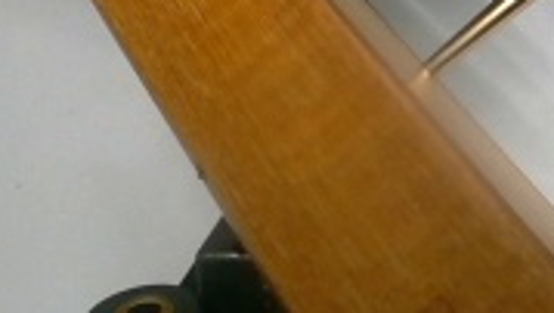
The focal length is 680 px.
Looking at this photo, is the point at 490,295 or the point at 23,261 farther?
the point at 23,261

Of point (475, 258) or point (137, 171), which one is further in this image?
point (137, 171)

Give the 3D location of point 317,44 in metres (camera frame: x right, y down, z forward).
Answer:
(0.005, -0.012, 0.073)

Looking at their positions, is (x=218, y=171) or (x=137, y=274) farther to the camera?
(x=137, y=274)

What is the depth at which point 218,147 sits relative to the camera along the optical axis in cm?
7.5

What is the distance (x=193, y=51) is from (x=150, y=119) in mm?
112

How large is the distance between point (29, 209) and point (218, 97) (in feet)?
0.350

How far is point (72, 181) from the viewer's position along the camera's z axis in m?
0.174

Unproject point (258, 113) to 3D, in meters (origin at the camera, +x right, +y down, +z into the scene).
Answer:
(-0.002, -0.005, 0.073)

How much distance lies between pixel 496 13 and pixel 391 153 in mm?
114

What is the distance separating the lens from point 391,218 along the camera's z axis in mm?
64

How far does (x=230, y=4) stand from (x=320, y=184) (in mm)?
24

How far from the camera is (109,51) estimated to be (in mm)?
203

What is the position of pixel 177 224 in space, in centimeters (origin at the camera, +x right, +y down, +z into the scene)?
(-2.3, 1.6, 16.9)

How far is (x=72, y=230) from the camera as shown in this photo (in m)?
0.166

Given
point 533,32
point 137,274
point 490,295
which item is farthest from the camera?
point 533,32

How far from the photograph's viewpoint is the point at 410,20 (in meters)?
0.222

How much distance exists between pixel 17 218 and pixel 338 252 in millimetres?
119

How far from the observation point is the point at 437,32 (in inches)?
8.62

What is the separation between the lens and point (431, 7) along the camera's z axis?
226mm

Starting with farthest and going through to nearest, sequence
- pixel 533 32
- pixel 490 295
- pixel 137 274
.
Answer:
pixel 533 32, pixel 137 274, pixel 490 295

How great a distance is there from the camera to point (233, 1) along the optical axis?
0.257ft

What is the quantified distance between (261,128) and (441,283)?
2.5cm
